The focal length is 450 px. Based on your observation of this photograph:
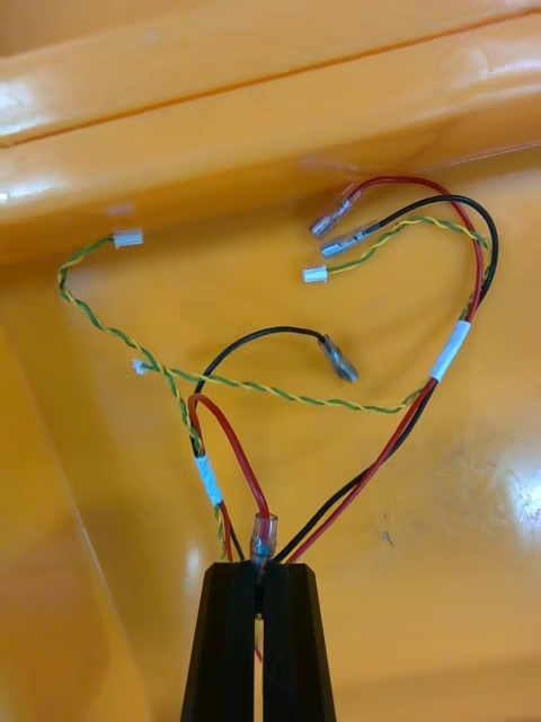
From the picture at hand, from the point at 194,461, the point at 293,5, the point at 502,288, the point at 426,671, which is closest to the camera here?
the point at 293,5

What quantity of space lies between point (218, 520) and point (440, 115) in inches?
6.48

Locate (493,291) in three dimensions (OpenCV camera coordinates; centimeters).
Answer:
(8.6, -2.5, 16.3)

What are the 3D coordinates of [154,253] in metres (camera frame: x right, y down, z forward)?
(-0.038, -0.039, 0.161)

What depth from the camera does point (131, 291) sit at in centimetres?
16.5

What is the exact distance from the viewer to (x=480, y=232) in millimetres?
157

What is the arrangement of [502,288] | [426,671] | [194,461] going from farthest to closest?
1. [426,671]
2. [194,461]
3. [502,288]

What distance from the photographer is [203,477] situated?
0.598 feet

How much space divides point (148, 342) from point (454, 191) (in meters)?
0.124

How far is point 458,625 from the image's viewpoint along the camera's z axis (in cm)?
20.6

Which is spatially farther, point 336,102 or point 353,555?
point 353,555

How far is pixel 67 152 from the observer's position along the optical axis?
0.093 metres

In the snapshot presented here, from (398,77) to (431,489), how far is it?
0.506ft

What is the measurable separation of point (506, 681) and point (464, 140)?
245 mm

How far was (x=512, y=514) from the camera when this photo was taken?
7.44 inches

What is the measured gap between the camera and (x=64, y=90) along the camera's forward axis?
0.295 ft

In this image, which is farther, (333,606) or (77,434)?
(333,606)

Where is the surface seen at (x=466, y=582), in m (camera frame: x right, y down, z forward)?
(0.093, 0.100, 0.199)

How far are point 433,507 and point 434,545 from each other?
0.020m

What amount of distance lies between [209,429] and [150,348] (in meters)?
0.040

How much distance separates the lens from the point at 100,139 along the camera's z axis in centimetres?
9.2

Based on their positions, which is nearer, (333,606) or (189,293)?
(189,293)

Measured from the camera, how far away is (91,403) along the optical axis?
178mm
